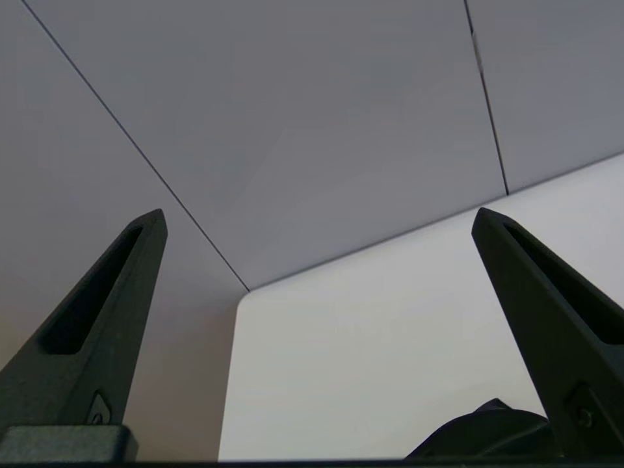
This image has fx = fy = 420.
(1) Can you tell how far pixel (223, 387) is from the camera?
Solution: 80.5 centimeters
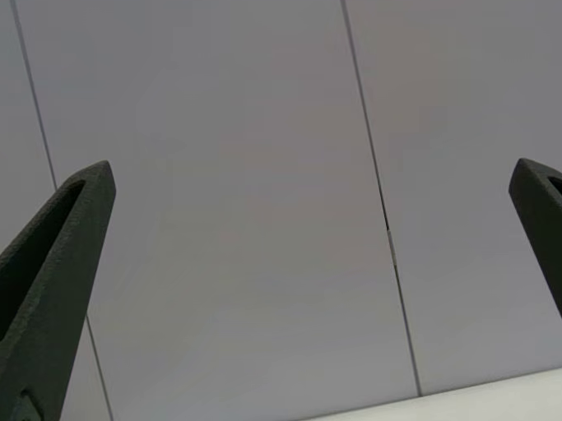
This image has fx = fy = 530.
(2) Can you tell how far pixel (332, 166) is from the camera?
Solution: 64.9 centimeters
